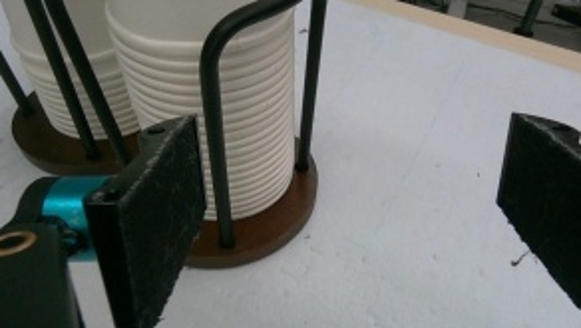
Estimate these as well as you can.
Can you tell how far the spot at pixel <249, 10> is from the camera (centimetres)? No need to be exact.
Roughly 14cm from the viewpoint.

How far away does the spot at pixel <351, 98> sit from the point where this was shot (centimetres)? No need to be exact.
31cm, roughly.

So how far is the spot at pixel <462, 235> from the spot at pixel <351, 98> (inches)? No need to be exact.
About 5in, straight-line.

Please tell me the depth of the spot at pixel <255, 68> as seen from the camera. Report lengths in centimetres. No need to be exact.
17cm from the camera.

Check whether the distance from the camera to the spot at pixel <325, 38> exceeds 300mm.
Yes.

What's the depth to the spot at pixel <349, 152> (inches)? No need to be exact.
That's 11in.

